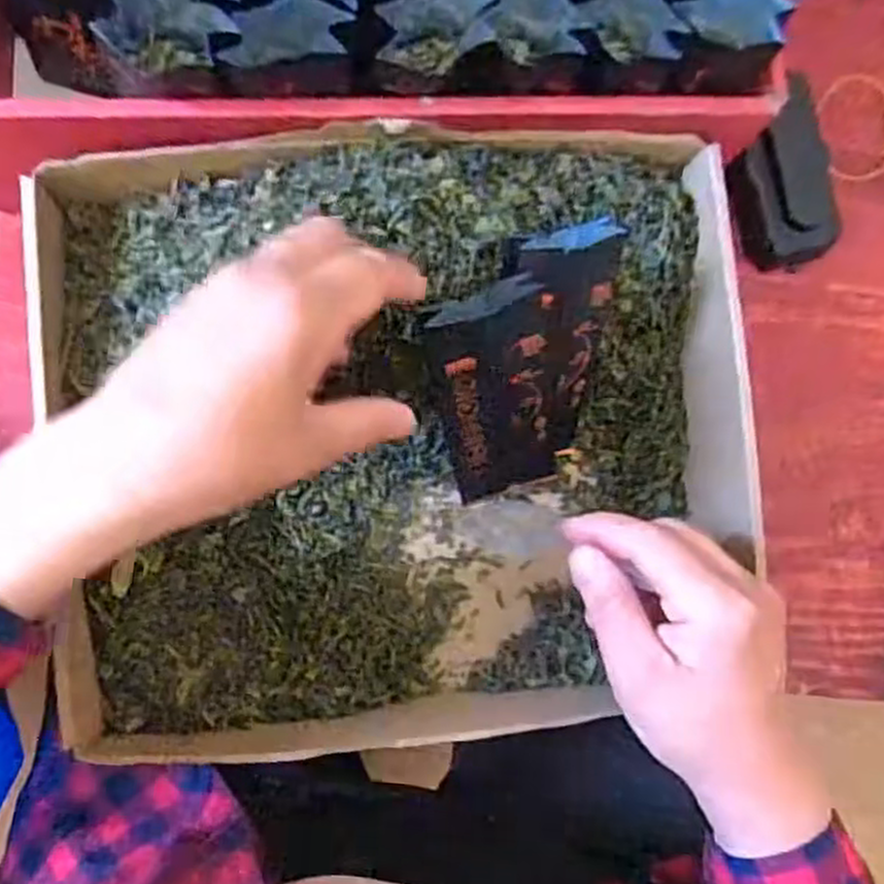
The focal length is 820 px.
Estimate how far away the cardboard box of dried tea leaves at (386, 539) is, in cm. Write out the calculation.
Endpoints: (35, 417), (751, 417)
Actual span ~ 35.5 cm
Span in the image = 751 - 35 = 716 px
Depth = focal length * actual span / span in the image = 820 * 35.5 / 716 = 40.7 cm
